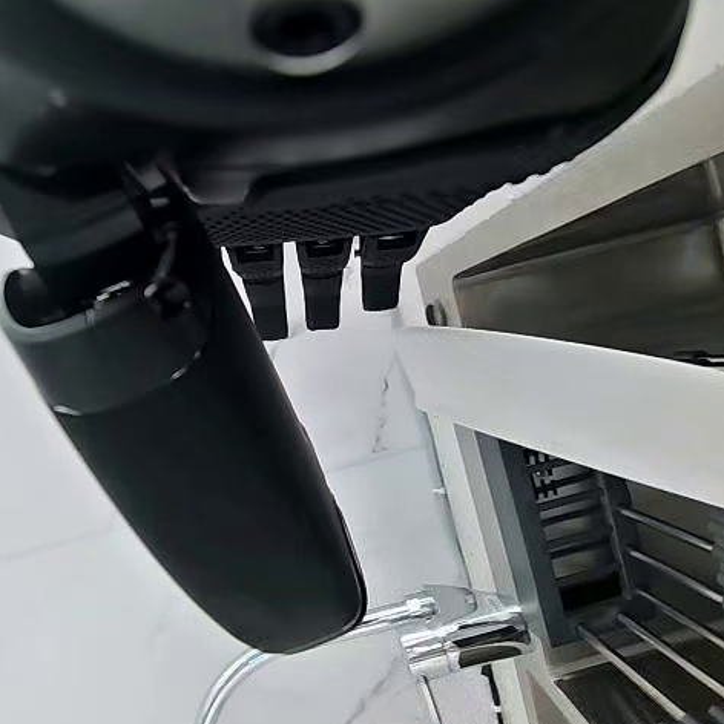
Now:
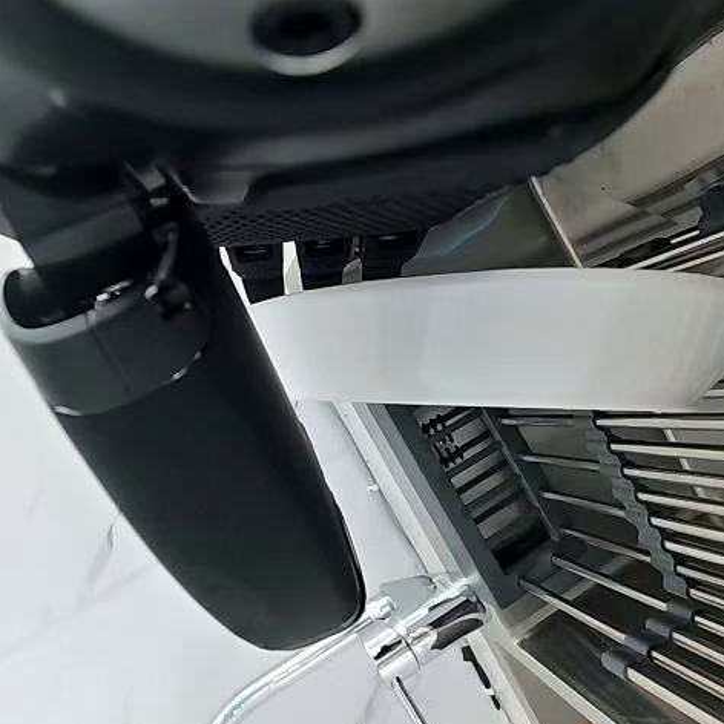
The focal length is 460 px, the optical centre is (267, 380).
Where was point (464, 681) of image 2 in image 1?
[473, 697]
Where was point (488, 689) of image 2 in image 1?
[496, 706]
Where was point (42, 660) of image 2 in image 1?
[103, 557]
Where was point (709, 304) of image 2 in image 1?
out of view
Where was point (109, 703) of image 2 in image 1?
[151, 610]
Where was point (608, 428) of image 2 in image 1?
out of view
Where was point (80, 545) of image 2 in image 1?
hidden
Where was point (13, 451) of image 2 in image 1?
hidden
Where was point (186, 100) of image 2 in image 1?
on the gripper
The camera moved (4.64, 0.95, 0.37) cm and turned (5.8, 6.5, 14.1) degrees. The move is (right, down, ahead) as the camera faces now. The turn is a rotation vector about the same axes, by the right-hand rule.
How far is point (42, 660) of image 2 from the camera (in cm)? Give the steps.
Same point in image 1: (103, 557)
Lens distortion: small
Without the rotation = (103, 557) rotated by (-5.8, -6.5, -14.1) degrees = (92, 667)
Disparity in x = 92 − 42 = 50 px
Pixels from centre = 92 − 267 = -175 px
Depth = (focal length × move right − pixels from centre × move ahead) ÷ disparity = (460 × 4.64 − (-175) × 0.37) ÷ 50 = (2134.4 − (-64.75)) ÷ 50 = 2199.15 ÷ 50 = 44.0 cm
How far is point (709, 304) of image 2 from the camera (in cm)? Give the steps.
Same point in image 1: out of view, so can't triangulate
Depth ≈ 11.7 cm
